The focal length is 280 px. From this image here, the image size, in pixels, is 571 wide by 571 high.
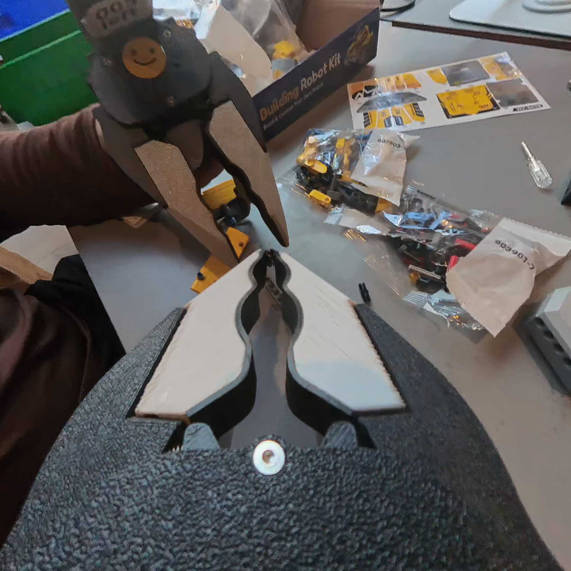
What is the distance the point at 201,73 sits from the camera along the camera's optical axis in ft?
0.555

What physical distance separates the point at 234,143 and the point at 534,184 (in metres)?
0.258

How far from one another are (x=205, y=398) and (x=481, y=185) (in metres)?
0.300

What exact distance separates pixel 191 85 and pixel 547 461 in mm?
297

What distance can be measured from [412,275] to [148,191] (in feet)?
0.649

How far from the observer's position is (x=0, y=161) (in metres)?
0.270

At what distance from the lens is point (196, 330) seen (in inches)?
3.32

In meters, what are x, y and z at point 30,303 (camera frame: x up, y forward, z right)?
(-0.020, 0.306, -0.300)

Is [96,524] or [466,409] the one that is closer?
[96,524]

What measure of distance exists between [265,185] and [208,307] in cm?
11.7

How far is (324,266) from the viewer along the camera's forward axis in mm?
244

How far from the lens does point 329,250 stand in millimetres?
251

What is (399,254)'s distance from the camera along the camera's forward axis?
0.767ft

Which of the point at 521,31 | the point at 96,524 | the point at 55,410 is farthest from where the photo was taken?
the point at 521,31

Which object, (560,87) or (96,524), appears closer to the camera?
(96,524)

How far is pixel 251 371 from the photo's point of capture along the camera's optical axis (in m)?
0.074

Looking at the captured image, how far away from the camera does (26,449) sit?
0.236 m

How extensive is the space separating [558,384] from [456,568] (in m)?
0.192

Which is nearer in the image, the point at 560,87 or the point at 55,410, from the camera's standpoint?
the point at 55,410

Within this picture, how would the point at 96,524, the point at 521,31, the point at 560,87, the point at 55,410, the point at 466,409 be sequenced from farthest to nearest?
the point at 521,31, the point at 560,87, the point at 55,410, the point at 466,409, the point at 96,524

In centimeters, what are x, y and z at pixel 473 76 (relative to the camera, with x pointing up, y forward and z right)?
(25.4, 34.3, 22.5)

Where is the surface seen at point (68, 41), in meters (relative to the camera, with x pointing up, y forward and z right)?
(0.399, 0.424, -0.356)

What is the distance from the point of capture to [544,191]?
24.4 cm
